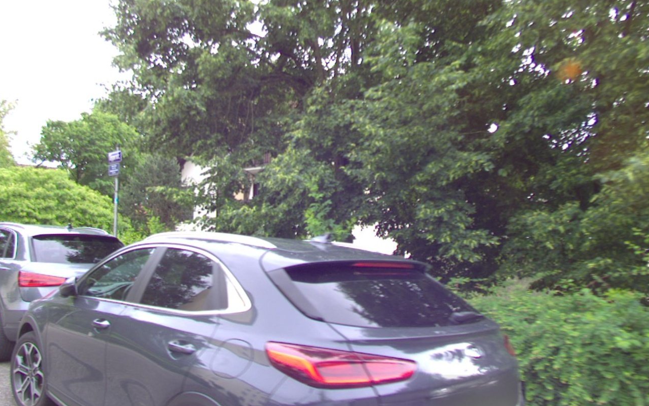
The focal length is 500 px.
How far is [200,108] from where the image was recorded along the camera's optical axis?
784 cm

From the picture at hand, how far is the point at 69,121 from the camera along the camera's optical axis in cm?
3630

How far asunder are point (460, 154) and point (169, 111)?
4323mm

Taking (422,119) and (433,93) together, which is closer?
(433,93)

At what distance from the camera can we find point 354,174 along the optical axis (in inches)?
302

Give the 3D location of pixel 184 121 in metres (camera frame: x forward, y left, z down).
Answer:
(8.57, 2.41, -1.36)

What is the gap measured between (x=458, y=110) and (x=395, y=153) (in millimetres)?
982

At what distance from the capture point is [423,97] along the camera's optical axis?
5968 mm

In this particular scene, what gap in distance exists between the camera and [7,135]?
118ft

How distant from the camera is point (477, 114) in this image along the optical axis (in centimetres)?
729

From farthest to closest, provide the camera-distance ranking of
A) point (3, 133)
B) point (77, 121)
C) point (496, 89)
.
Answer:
1. point (3, 133)
2. point (77, 121)
3. point (496, 89)

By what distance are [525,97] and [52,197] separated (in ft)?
61.9

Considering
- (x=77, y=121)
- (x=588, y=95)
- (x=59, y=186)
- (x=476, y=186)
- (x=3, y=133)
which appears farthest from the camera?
(x=3, y=133)

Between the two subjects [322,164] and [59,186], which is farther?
[59,186]

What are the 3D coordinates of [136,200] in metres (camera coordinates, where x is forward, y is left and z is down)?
(23.79, 9.10, -0.12)

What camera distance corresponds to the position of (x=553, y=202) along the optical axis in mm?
6691

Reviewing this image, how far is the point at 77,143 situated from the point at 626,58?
3993 centimetres

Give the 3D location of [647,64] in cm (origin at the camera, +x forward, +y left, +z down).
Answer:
(465, -281, -117)

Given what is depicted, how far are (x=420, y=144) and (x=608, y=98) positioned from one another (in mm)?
2078

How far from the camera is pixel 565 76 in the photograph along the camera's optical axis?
5927 mm

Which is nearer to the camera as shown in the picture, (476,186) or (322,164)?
(322,164)

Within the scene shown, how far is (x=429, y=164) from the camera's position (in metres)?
6.32

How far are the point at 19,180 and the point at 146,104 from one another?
658 inches
